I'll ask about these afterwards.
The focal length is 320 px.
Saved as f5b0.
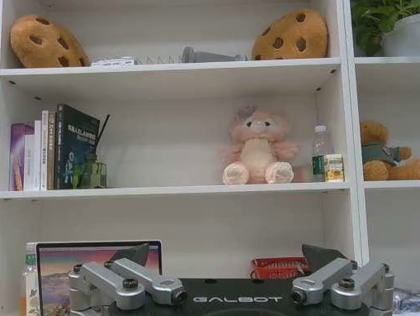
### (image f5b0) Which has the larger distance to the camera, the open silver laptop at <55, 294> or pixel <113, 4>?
pixel <113, 4>

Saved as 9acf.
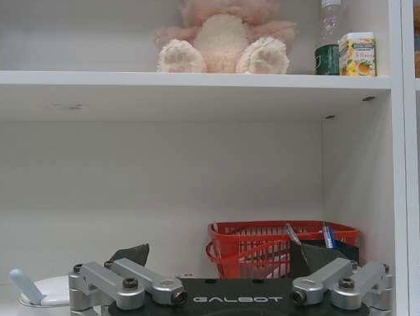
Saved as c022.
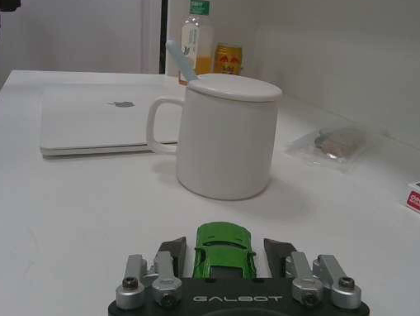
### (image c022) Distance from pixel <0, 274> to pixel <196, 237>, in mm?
124

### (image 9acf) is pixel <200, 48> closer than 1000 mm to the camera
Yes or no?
yes

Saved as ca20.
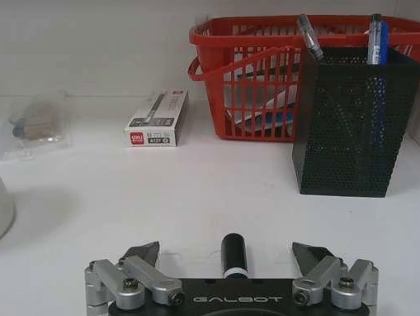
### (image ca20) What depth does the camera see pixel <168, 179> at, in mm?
308

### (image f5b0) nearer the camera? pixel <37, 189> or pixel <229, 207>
pixel <37, 189>

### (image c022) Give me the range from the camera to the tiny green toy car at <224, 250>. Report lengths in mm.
191

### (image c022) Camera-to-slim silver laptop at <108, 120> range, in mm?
425

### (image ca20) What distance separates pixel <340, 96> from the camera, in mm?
236

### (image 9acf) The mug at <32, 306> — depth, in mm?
270

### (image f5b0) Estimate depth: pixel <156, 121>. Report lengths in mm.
1131

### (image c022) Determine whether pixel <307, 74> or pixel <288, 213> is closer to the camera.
pixel <288, 213>

